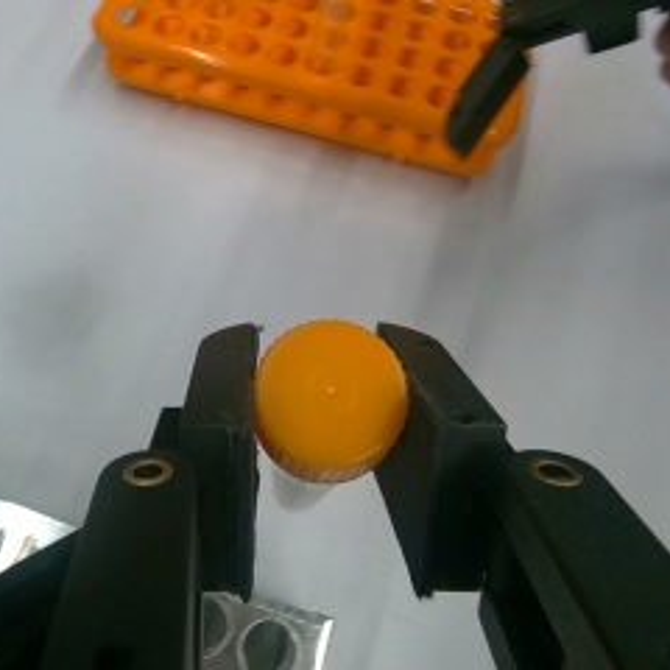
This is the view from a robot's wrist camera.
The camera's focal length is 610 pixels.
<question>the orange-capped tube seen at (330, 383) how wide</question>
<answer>0.020 metres</answer>
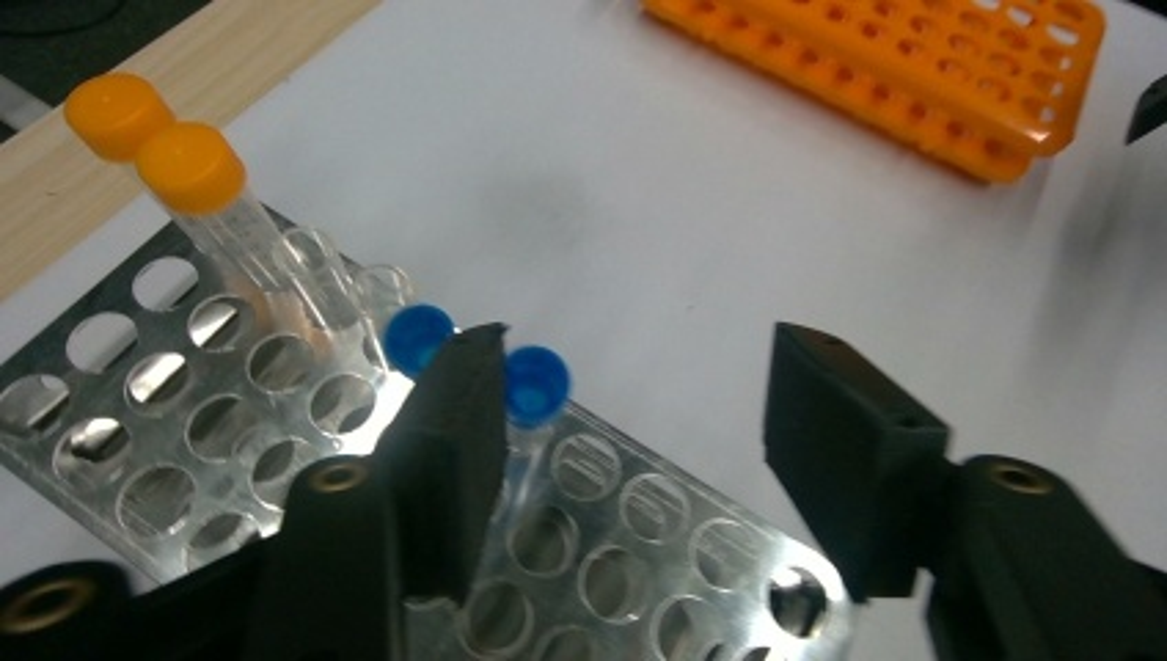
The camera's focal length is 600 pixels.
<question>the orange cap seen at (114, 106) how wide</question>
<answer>0.020 metres</answer>
